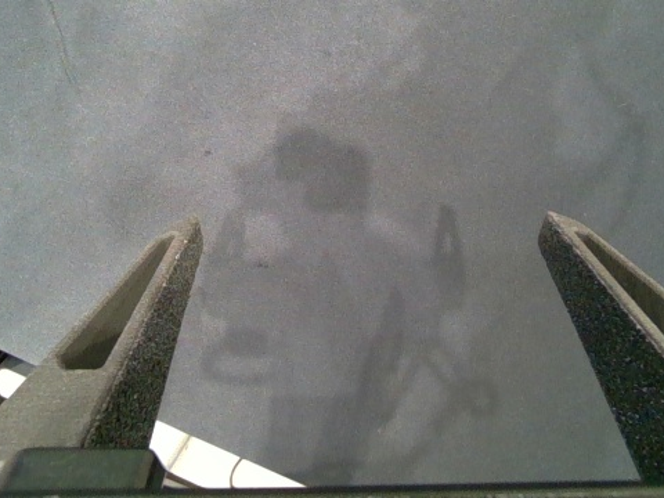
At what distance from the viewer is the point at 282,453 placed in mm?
244

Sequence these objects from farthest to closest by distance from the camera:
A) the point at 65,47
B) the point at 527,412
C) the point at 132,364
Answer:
the point at 527,412, the point at 65,47, the point at 132,364

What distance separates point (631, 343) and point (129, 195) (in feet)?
0.666

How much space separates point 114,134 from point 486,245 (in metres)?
0.185

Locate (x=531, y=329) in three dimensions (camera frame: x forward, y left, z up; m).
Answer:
(0.234, -0.105, -0.043)

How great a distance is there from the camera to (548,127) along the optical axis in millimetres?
212

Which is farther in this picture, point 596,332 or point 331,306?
point 331,306

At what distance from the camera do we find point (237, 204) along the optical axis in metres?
0.214

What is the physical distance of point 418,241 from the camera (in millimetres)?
222

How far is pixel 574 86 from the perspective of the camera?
208mm

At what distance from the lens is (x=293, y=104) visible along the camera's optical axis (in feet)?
0.674

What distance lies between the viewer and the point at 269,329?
22.9 centimetres

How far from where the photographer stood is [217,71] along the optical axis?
201 millimetres

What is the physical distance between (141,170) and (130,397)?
0.505 feet

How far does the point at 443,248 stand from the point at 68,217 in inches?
7.14

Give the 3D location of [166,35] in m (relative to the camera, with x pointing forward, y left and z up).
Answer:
(0.197, 0.073, 0.094)

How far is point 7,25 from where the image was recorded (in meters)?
0.194

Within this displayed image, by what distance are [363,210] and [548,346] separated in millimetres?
124

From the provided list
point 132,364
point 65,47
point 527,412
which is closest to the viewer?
point 132,364

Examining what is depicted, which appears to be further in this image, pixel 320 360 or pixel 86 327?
pixel 320 360

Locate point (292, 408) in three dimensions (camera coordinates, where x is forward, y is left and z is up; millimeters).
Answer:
(239, 21, -85)

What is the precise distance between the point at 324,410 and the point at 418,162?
138 millimetres

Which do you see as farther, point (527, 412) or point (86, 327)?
point (527, 412)
